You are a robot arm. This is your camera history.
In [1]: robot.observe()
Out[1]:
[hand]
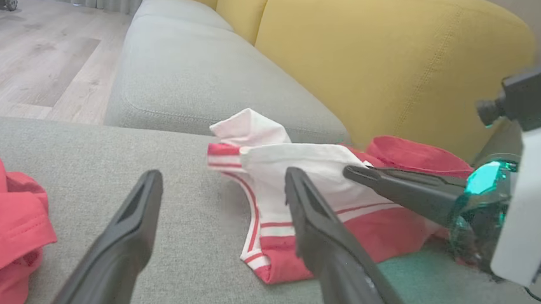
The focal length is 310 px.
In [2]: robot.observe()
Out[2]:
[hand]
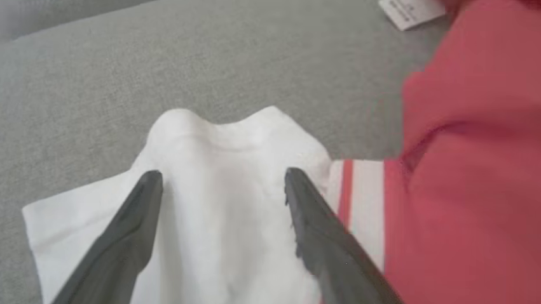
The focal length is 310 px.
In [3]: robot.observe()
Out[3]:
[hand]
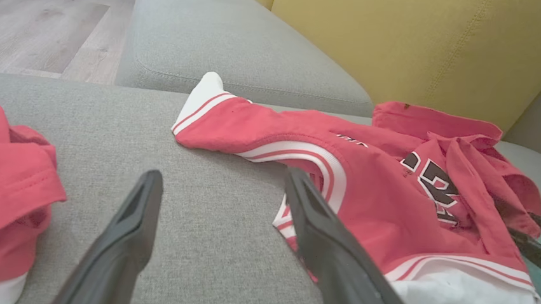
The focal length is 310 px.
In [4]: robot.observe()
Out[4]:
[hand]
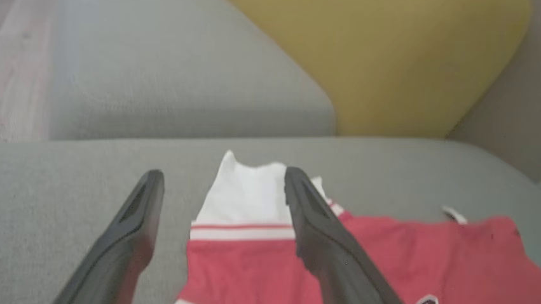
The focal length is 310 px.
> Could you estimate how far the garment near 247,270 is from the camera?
roughly 24 cm
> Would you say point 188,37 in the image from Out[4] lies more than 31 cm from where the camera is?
yep
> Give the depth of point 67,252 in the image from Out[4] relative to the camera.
roughly 21 cm
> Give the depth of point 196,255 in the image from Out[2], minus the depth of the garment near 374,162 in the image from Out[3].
-16 cm
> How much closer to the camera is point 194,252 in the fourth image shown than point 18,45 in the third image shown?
89 cm
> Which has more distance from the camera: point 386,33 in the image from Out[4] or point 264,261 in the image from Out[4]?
point 386,33 in the image from Out[4]
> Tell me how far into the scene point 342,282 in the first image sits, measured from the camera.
roughly 7 cm
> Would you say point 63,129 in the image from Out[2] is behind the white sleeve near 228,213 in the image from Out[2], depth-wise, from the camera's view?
yep
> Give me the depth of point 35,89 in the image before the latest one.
roughly 30 cm
